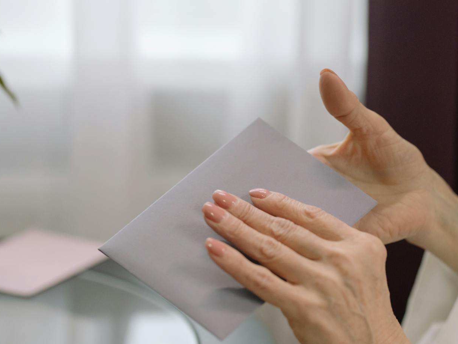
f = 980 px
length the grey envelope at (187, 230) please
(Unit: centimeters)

It's about 14.9 cm long.

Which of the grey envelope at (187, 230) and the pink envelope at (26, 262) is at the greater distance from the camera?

Farther: the pink envelope

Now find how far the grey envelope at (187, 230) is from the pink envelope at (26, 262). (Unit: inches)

Just about 14.6 in.

